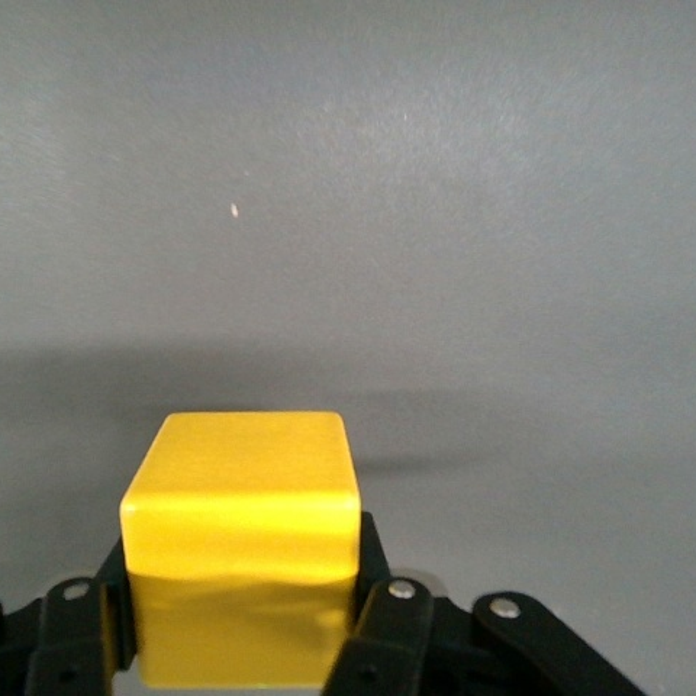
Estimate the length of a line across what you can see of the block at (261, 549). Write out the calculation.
Physical size ≈ 4.8 cm
Edge pixels: (125, 549), (358, 549)
Size in the image = 358 − 125 = 233 px
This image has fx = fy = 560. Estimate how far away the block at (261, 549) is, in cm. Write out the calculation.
Depth = focal length × physical size / size in the image = 560 × 4.8 / 233 = 11.5 cm
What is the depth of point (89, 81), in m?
0.211
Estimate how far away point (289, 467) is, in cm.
12.6
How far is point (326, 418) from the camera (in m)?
0.158
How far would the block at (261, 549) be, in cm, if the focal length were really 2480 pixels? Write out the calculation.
Depth = focal length × physical size / size in the image = 2480 × 4.8 / 233 = 51.1 cm
